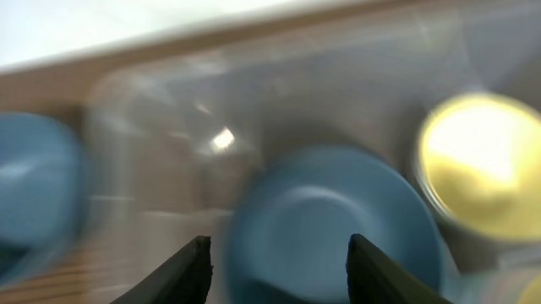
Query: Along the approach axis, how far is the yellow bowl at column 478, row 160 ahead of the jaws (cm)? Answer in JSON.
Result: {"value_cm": 17.1}
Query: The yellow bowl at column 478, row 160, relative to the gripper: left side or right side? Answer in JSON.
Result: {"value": "right"}
